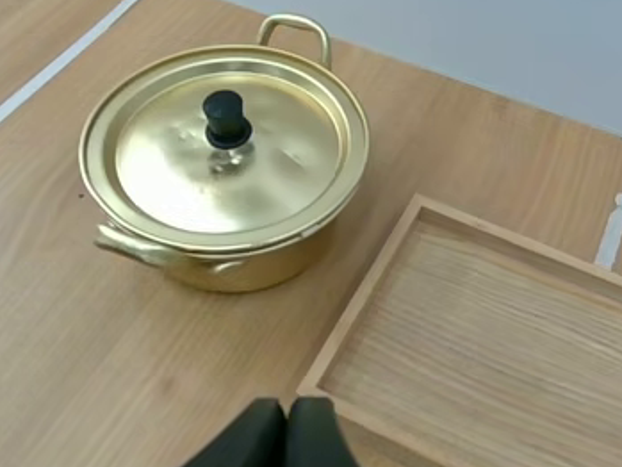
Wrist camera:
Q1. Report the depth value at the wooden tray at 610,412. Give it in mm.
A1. ~387 millimetres

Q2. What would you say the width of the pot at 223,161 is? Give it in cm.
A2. ~16.0 centimetres

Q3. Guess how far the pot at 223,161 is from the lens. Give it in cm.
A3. ~39.8 centimetres

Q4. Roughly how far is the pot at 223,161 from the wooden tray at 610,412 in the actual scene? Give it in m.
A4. ~0.262 metres

